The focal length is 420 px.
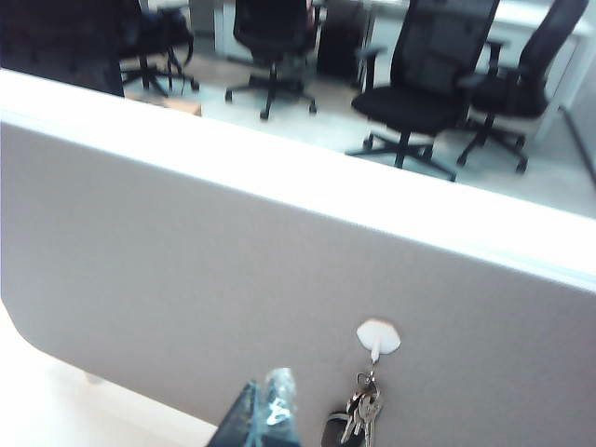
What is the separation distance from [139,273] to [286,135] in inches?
98.88

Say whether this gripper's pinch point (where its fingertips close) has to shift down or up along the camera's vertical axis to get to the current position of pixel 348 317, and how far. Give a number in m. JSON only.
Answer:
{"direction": "down", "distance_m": 0.032}

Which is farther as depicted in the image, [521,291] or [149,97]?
[149,97]

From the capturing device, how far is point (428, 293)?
268 mm

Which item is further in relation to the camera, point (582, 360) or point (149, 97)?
point (149, 97)

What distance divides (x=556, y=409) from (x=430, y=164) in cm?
233.3

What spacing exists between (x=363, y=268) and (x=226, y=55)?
3768 mm

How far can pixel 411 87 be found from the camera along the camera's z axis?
242.1cm

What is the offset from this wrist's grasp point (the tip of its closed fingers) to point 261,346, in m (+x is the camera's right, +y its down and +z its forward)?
(-0.027, 0.069, 0.266)

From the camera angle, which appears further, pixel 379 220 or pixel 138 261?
pixel 138 261

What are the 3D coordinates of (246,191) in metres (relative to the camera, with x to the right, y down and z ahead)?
(-0.037, -0.020, 0.271)

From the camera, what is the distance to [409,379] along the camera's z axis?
0.322 m

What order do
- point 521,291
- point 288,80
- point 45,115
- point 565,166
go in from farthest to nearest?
1. point 288,80
2. point 565,166
3. point 45,115
4. point 521,291

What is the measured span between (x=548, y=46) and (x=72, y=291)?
2518 mm

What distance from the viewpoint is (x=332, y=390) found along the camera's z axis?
0.360 metres

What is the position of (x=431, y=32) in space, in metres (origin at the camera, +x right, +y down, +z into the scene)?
(0.675, -1.000, 2.241)

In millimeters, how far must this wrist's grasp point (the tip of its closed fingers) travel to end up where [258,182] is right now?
190

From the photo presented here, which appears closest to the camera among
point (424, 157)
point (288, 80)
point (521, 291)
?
point (521, 291)

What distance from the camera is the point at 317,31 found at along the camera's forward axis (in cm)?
298.4

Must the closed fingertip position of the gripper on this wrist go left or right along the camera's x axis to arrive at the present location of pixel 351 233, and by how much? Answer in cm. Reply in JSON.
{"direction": "right", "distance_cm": 3.9}

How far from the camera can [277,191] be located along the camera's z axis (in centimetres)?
26.8

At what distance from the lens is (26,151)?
31.8 centimetres

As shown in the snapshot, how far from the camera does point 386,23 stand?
9.996ft

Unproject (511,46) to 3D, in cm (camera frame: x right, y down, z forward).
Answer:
(131.5, -111.2, 268.6)

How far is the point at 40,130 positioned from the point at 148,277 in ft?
0.448

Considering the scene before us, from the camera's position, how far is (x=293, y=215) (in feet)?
0.879

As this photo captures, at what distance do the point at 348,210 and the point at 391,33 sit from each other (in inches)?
125.22
